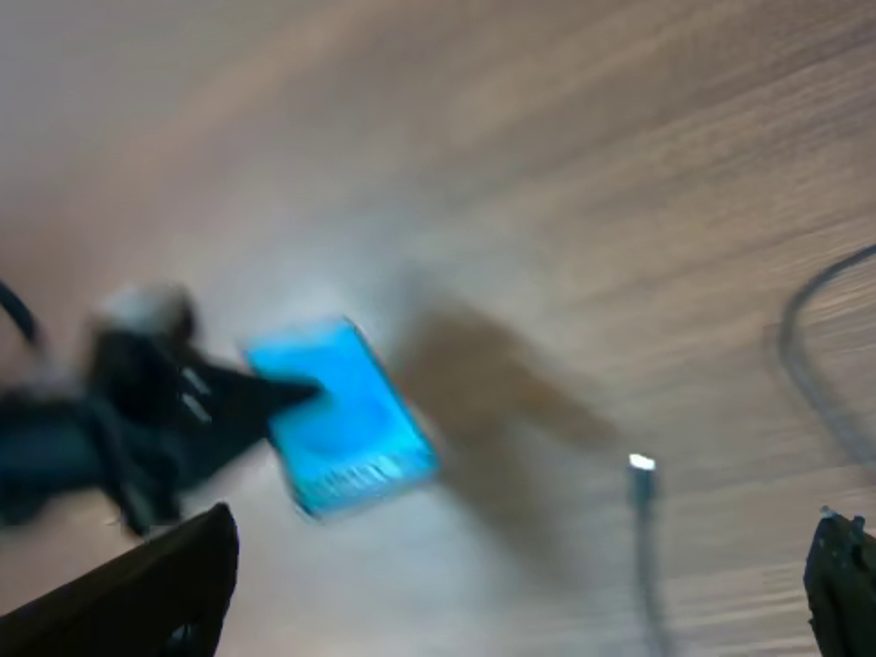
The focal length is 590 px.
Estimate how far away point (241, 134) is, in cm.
54.7
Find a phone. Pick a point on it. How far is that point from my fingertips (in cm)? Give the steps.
Where the fingertips would meet: at (522, 544), depth: about 9.5 cm
Phone: at (342, 438), depth: about 31.7 cm
Forward = object depth - fingertip depth = 31.7 - 9.5 = 22.2 cm
Right of the fingertips: about -9.7 cm
Down from the fingertips: about 2.5 cm
Straight-line distance = sqrt(forward^2 + right^2 + down^2) = sqrt(22.2^2 + (-9.7)^2 + 2.5^2) = 24.4 cm
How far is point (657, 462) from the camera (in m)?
0.371
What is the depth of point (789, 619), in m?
0.334
